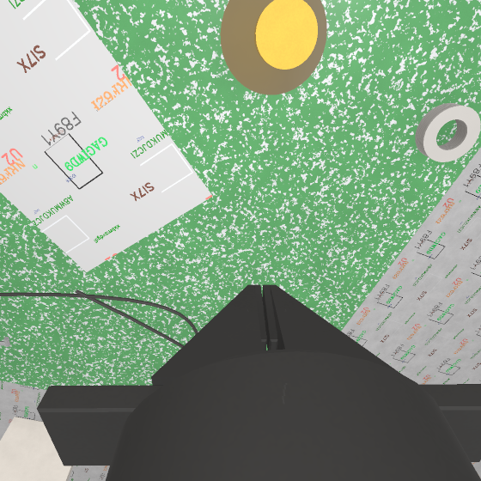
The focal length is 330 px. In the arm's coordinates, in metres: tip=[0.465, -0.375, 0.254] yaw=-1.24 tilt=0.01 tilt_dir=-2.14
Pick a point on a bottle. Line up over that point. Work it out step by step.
Bottle: at (274, 42)
Where the gripper would land: (240, 124)
Error right in the picture ≈ 0.010 m
Error up in the picture ≈ 0.075 m
Picture right, in the arm's axes = (cos(yaw), sin(yaw)) = (cos(-1.24), sin(-1.24)) = (0.325, -0.946)
Picture up, in the arm's axes = (-sin(yaw), cos(yaw)) = (0.946, 0.325)
Move = error right * picture right + error up * picture up = 0.010 * (0.325, -0.946) + 0.075 * (0.946, 0.325) = (0.074, 0.015) m
Target = tip + move = (0.465, -0.375) + (0.074, 0.015) = (0.539, -0.360) m
Length of the move = sqrt(0.074^2 + 0.015^2) = 0.076 m
Lined up before moving (within 0.02 m)? 0.076 >= 0.02, so no
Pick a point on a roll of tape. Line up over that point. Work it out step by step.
Roll of tape: at (459, 138)
Where the gripper would land: (240, 124)
Error right in the picture ≈ 0.240 m
Error up in the picture ≈ -0.010 m
Picture right, in the arm's axes = (cos(yaw), sin(yaw)) = (cos(-1.24), sin(-1.24)) = (0.325, -0.946)
Picture up, in the arm's axes = (-sin(yaw), cos(yaw)) = (0.946, 0.325)
Move = error right * picture right + error up * picture up = 0.240 * (0.325, -0.946) + (-0.010) * (0.946, 0.325) = (0.069, -0.230) m
Target = tip + move = (0.465, -0.375) + (0.069, -0.230) = (0.534, -0.605) m
Length of the move = sqrt(0.069^2 + (-0.230)^2) = 0.240 m
Lined up before moving (within 0.02 m)? 0.240 >= 0.02, so no
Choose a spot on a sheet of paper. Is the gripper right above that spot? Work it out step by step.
Sheet of paper: at (82, 137)
Where the gripper would land: (240, 124)
Error right in the picture ≈ -0.175 m
Error up in the picture ≈ -0.016 m
Picture right, in the arm's axes = (cos(yaw), sin(yaw)) = (cos(-1.24), sin(-1.24)) = (0.325, -0.946)
Picture up, in the arm's axes = (-sin(yaw), cos(yaw)) = (0.946, 0.325)
Move = error right * picture right + error up * picture up = -0.175 * (0.325, -0.946) + (-0.016) * (0.946, 0.325) = (-0.072, 0.160) m
Target = tip + move = (0.465, -0.375) + (-0.072, 0.160) = (0.393, -0.215) m
Length of the move = sqrt((-0.072)^2 + 0.160^2) = 0.175 m
Lined up (within 0.02 m)? 0.175 >= 0.02, so no
